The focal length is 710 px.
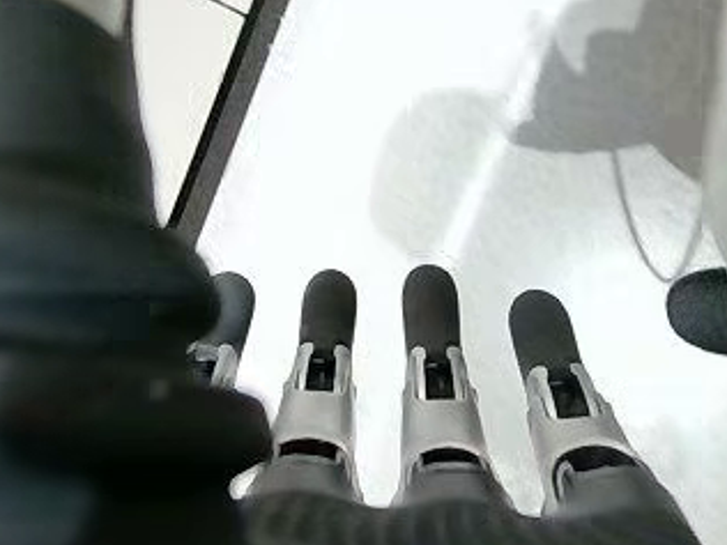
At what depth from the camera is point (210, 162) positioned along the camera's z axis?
681mm

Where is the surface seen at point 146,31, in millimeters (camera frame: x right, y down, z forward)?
(-163, -183, 527)

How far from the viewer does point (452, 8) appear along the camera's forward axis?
0.621 metres

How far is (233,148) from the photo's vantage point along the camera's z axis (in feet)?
2.271

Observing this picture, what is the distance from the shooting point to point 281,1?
0.659 meters

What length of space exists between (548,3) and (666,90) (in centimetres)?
12.1

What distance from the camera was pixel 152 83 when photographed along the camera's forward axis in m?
0.561

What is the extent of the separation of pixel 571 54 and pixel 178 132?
0.345 m

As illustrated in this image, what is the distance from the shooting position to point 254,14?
0.637 m

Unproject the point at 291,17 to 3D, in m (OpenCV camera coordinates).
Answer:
(-0.068, -0.246, 0.665)

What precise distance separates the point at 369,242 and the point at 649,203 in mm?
238

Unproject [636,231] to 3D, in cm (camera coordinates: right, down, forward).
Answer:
(22.1, -3.6, 58.7)

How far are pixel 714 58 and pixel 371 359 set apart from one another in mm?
379

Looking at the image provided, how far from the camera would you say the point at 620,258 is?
1.944 ft

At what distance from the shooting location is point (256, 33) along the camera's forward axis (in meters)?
0.655

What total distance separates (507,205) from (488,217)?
19mm

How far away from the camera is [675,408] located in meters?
0.589
